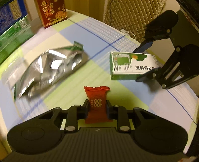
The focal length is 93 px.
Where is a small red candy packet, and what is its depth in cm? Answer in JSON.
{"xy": [96, 98], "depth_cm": 14.4}
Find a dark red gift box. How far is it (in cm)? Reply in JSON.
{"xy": [52, 11], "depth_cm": 23.5}
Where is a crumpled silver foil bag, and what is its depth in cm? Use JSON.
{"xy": [49, 64], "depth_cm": 16.5}
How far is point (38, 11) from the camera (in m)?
0.208
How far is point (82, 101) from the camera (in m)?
0.170
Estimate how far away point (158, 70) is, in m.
0.131
